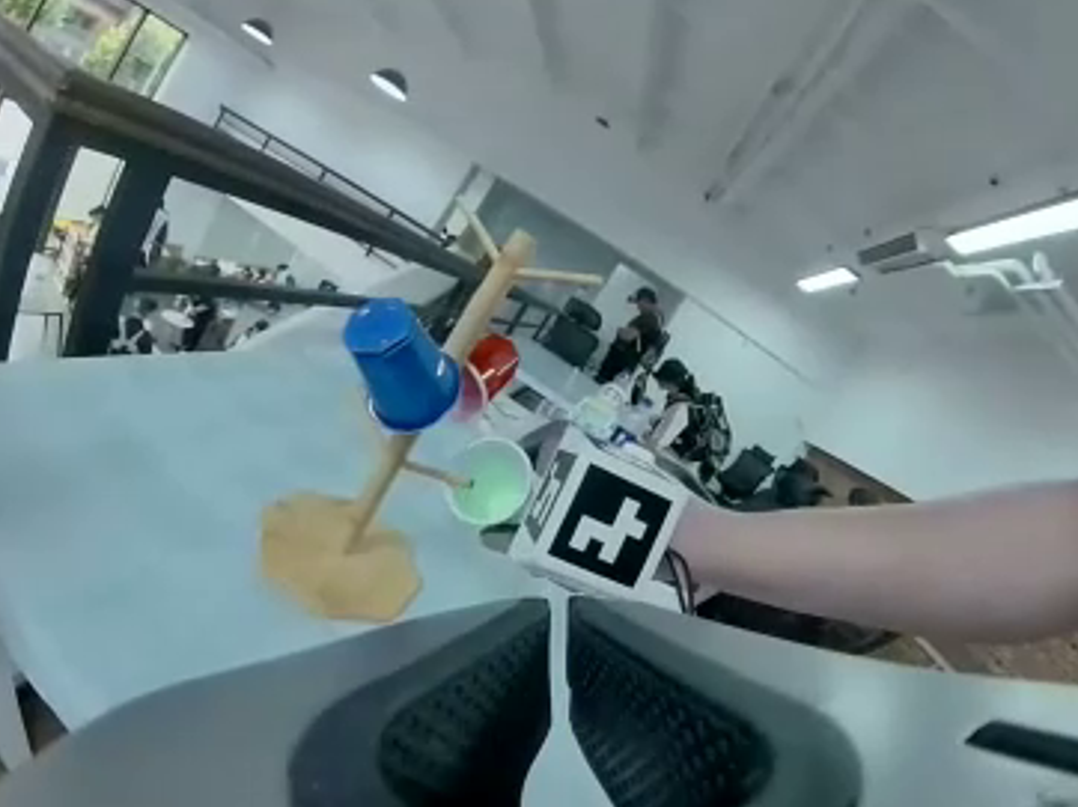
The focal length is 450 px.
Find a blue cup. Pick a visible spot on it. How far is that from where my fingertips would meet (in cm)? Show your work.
Where the fingertips would meet: pixel (584, 585), depth ≈ 11.0 cm
Blue cup: pixel (403, 367), depth ≈ 28.0 cm
Ahead = object depth − fingertip depth = 28.0 − 11.0 = 17.0 cm
Right of the fingertips ≈ -10.4 cm
Down from the fingertips ≈ -6.0 cm
Total distance = √(ahead² + right² + down²) = √(17.0² + (-10.4)² + (-6.0)²) = 20.8 cm
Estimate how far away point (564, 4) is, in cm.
362.7
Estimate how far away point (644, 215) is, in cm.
568.0
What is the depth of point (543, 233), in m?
5.856
